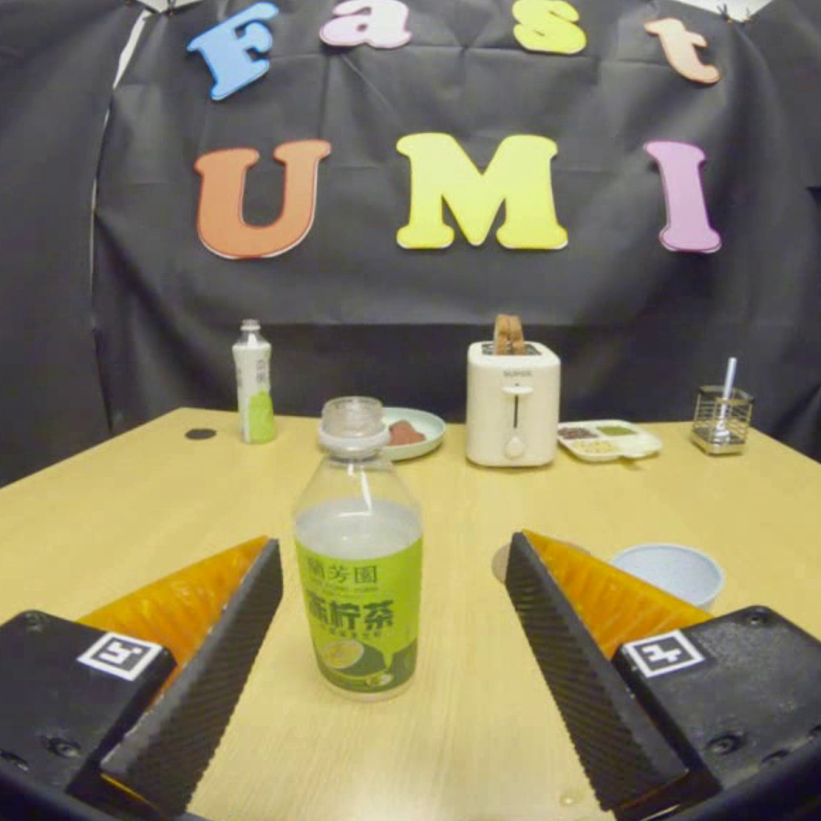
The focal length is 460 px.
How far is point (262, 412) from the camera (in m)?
0.69
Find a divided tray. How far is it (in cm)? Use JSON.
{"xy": [607, 440], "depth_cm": 61.9}
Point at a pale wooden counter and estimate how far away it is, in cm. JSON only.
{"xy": [118, 508], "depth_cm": 42.2}
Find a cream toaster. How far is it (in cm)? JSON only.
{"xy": [513, 402], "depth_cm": 56.4}
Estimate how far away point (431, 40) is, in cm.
82.6
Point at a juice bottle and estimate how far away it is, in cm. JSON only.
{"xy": [358, 551], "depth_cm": 17.1}
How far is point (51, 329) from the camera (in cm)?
77.1
